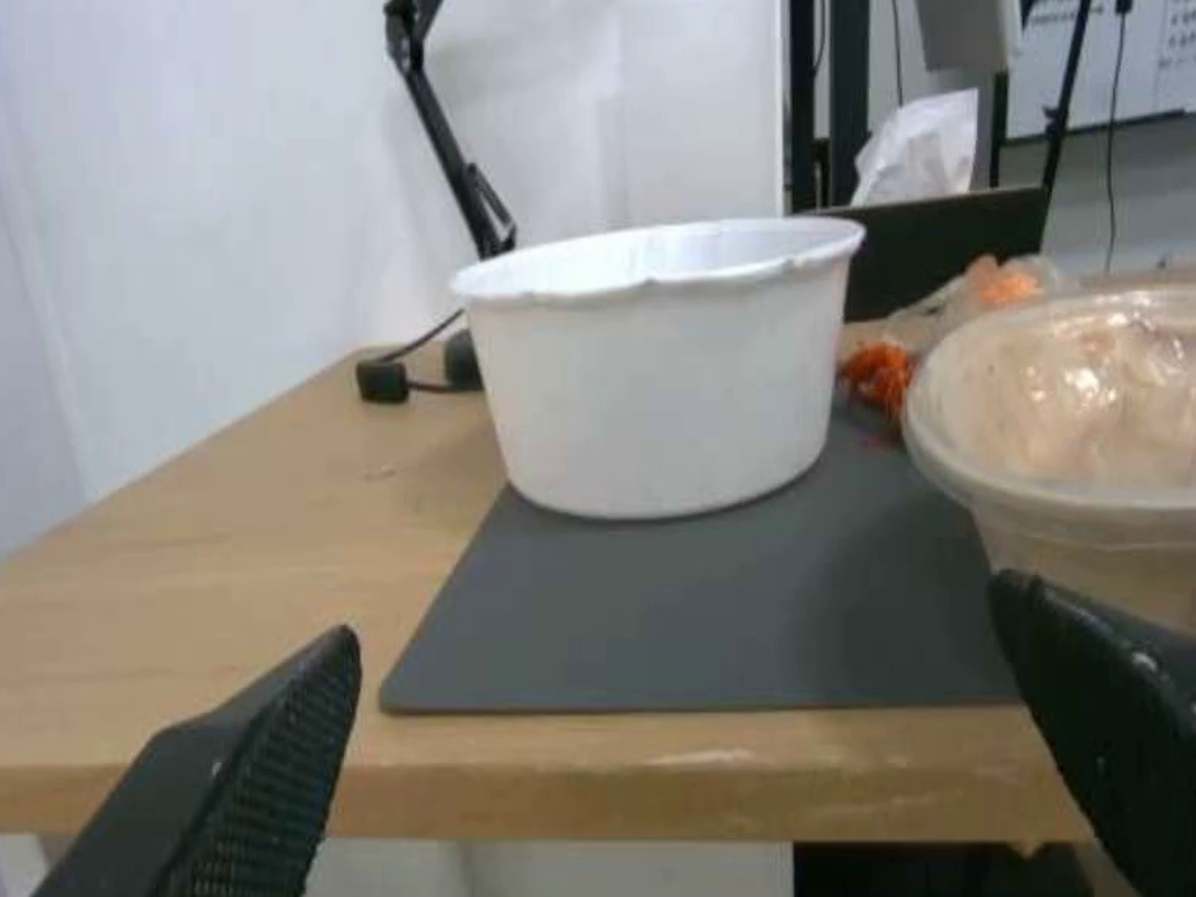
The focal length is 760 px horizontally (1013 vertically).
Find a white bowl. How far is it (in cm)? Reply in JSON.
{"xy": [655, 360], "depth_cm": 34.7}
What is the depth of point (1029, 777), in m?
0.225
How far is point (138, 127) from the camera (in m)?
0.861
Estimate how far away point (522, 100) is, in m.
0.798
